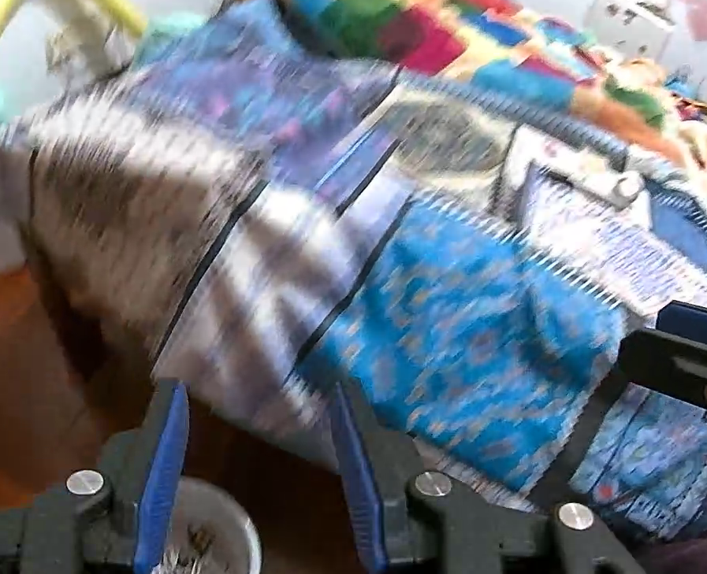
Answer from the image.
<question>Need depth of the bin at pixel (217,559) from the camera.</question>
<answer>roughly 56.1 centimeters</answer>
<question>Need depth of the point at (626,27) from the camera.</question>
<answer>roughly 154.2 centimeters</answer>
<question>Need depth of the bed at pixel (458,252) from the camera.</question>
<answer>roughly 41.4 centimeters</answer>
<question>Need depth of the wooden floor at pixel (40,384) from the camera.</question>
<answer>roughly 67.8 centimeters</answer>
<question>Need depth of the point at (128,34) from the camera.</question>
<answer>roughly 108.9 centimeters</answer>
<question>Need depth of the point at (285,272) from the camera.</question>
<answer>roughly 38.3 centimeters</answer>
